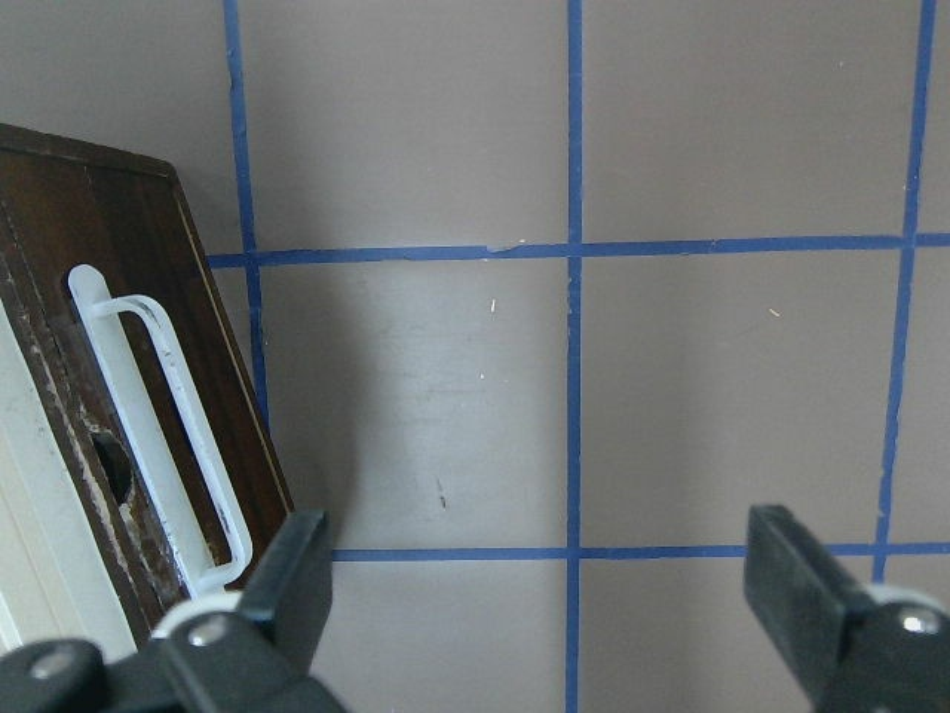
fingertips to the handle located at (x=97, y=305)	11 in
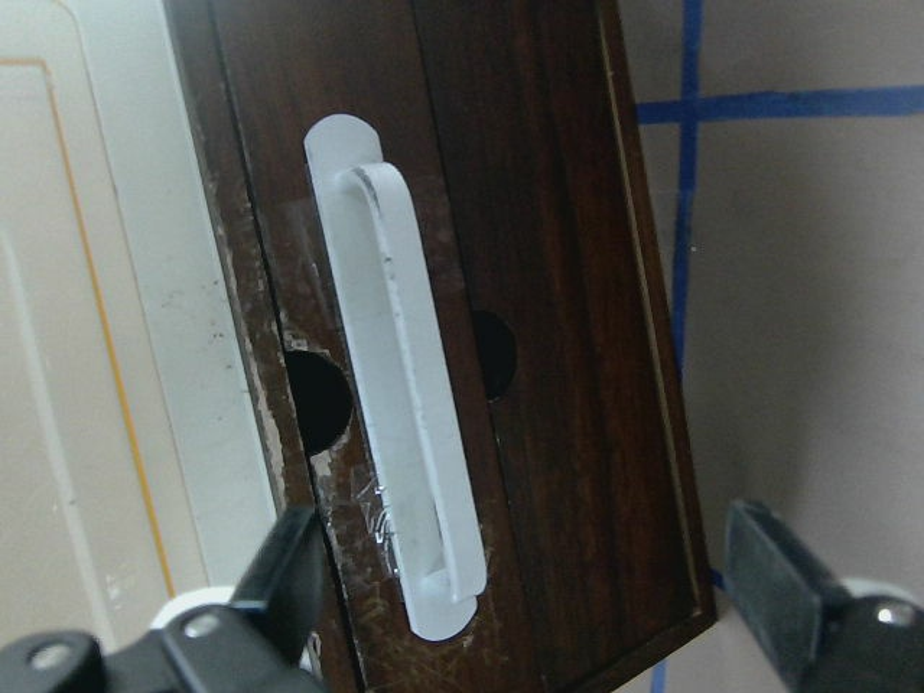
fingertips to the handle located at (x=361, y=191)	5 in
